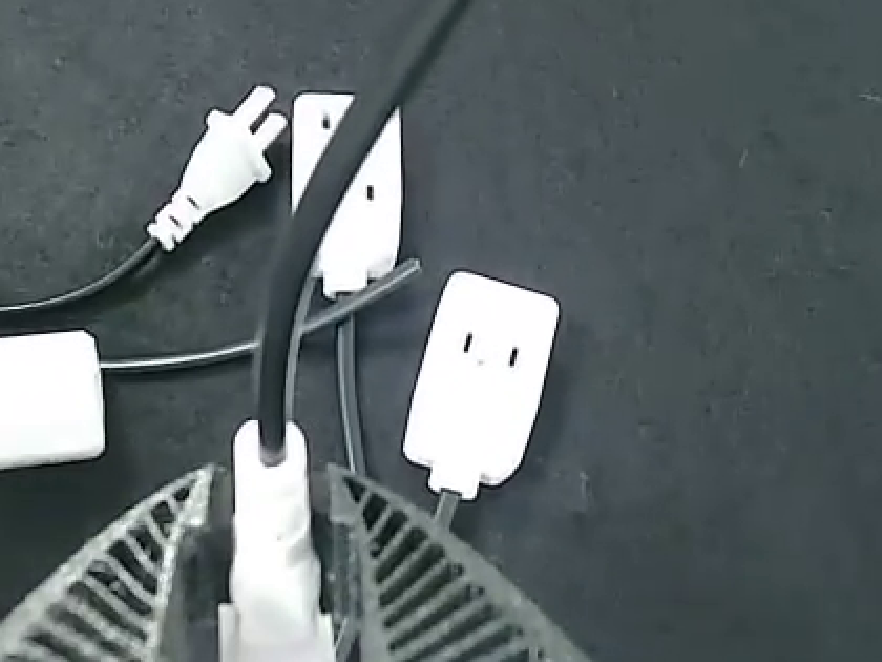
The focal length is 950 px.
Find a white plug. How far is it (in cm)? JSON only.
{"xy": [229, 164], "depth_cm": 26.3}
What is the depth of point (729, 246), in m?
0.28
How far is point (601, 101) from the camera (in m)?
0.29
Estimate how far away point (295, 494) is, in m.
0.12
